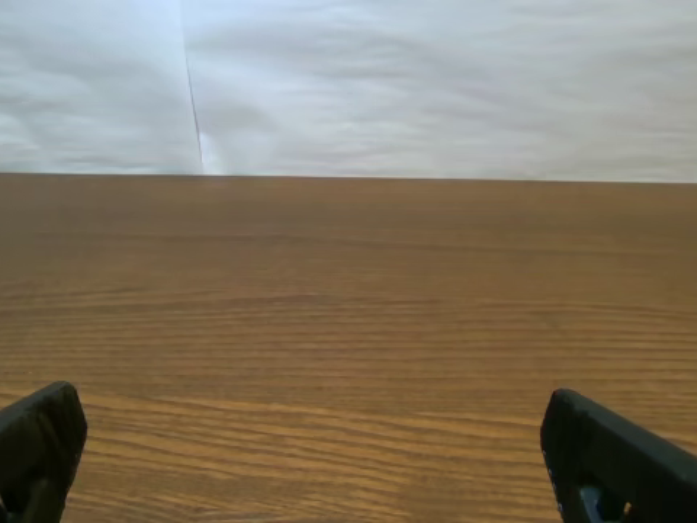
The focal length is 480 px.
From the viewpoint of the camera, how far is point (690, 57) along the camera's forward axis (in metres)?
0.538

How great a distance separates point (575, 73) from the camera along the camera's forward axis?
21.66 inches

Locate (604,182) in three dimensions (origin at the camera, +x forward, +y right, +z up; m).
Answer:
(0.619, 0.321, 0.099)

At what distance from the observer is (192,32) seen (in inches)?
21.25

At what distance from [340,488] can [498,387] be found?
5.18 inches

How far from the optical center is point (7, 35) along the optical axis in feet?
1.806

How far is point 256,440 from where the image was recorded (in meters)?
0.285

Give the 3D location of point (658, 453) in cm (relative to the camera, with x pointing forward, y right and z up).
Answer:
(7.3, 4.6, -2.9)

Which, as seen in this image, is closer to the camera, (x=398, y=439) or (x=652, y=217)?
(x=398, y=439)

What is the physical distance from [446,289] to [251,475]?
0.232 m

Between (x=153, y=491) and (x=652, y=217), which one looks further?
(x=652, y=217)

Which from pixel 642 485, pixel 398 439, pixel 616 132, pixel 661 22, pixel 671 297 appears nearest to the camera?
pixel 642 485

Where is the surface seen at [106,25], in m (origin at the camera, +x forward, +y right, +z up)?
(0.540, -0.286, 0.279)

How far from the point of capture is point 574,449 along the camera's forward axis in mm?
92

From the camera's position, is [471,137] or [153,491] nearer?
[153,491]

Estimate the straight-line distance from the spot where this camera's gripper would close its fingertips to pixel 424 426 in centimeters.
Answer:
22.1

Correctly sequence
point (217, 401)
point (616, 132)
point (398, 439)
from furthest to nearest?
point (616, 132) → point (217, 401) → point (398, 439)

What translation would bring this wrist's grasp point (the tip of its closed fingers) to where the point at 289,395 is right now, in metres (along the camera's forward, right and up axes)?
(0.219, -0.033, -0.060)

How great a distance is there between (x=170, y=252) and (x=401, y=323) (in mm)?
244

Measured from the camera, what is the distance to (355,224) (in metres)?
0.519

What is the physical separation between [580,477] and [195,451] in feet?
0.796

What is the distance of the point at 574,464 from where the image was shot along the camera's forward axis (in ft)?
0.301

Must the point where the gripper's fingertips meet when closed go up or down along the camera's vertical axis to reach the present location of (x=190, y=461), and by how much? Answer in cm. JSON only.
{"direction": "down", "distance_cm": 8.8}

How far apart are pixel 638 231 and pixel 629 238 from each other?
0.93 inches

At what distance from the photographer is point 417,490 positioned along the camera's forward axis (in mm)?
262

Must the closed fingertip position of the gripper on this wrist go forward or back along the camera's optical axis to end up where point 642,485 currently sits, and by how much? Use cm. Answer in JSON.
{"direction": "back", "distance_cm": 2.3}

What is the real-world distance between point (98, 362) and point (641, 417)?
37.1 cm
